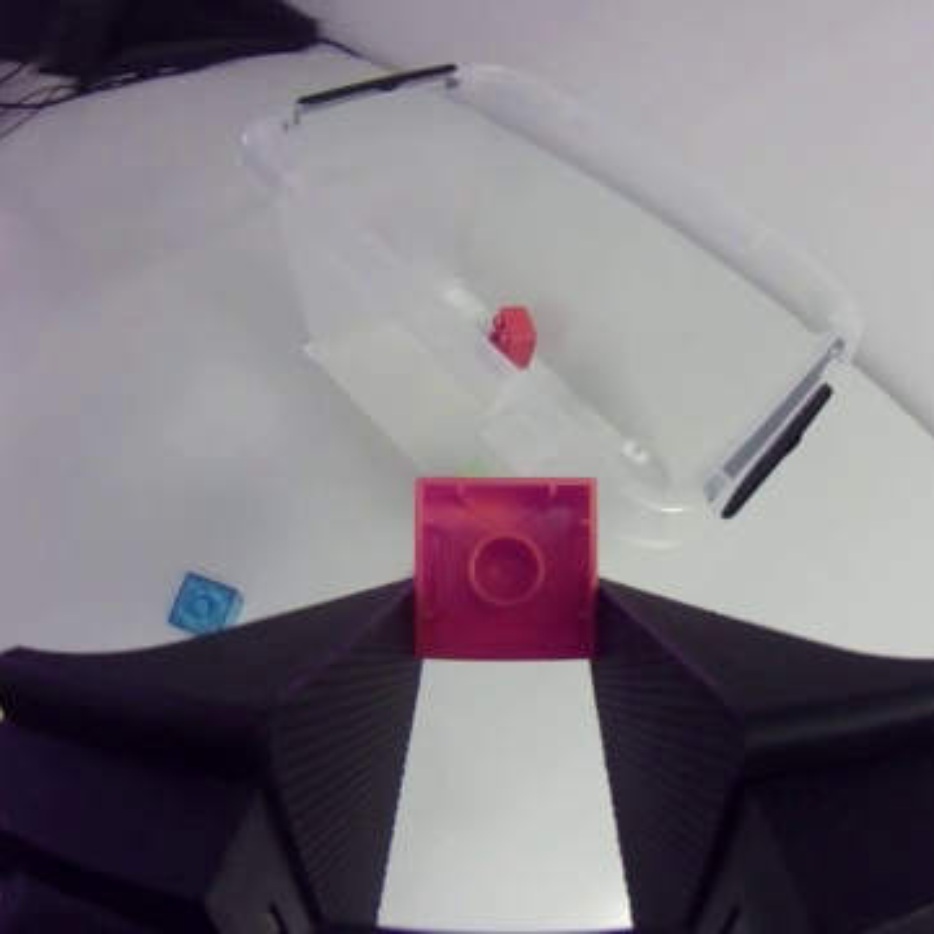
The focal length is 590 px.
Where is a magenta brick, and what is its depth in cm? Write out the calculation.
Position in the image: (509, 564)
Endpoints: (416, 568), (595, 568)
Size in pixels = 595 - 416 = 179 px
Real size ≈ 3.2 cm
Distance = focal length · real size / size in pixels = 590 · 3.2 / 179 = 10.5 cm
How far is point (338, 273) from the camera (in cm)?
26.8
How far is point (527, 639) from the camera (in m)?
0.100
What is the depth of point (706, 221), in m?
0.289
